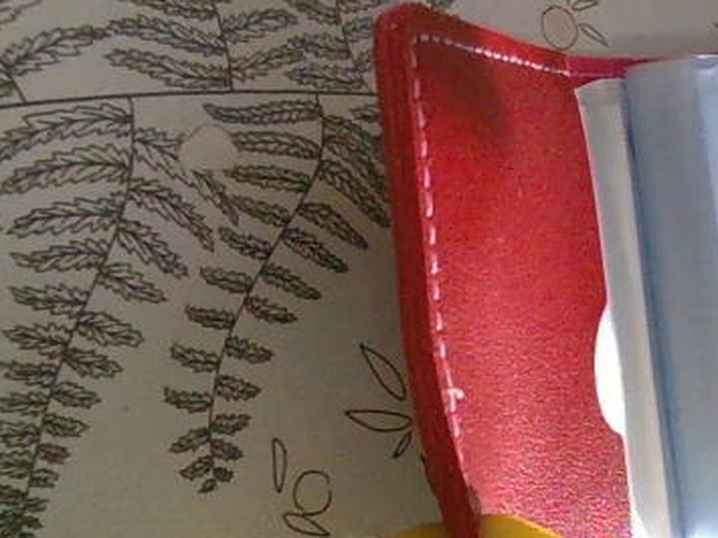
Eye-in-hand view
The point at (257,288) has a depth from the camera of 105 millimetres.
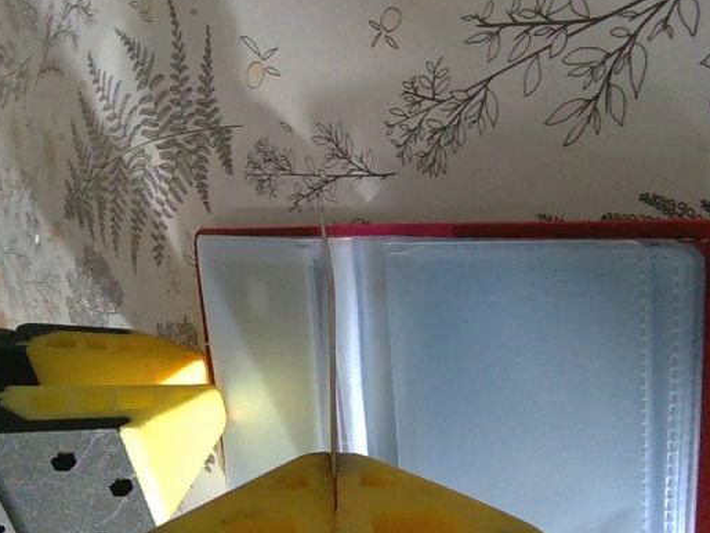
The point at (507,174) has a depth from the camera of 114 millimetres.
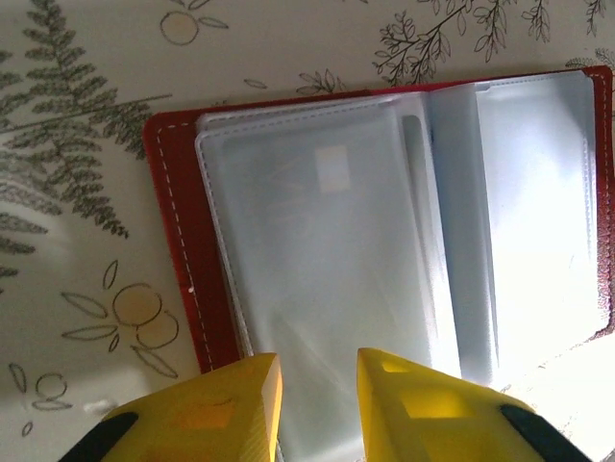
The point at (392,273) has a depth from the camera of 111 millimetres.
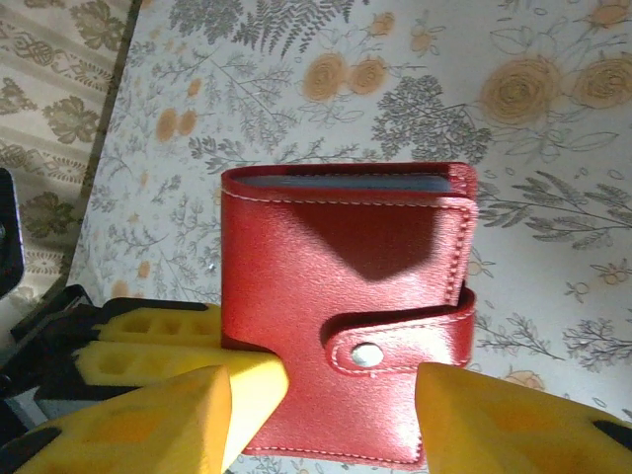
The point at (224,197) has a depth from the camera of 111 millimetres.
